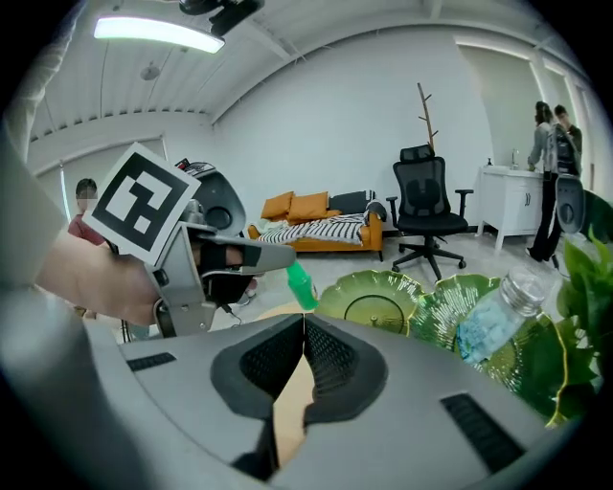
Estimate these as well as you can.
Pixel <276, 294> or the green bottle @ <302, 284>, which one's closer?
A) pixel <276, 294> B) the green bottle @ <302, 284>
B
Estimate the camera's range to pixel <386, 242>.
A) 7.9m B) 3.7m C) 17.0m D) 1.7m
D
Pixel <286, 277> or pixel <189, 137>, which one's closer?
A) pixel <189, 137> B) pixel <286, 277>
B
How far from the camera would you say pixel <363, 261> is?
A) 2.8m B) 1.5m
B
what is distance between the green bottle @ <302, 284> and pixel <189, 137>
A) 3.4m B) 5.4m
A
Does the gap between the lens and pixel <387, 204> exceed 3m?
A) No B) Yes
A
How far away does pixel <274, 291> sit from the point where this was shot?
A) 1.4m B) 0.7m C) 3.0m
A
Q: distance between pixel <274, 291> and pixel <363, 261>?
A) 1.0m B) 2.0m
A
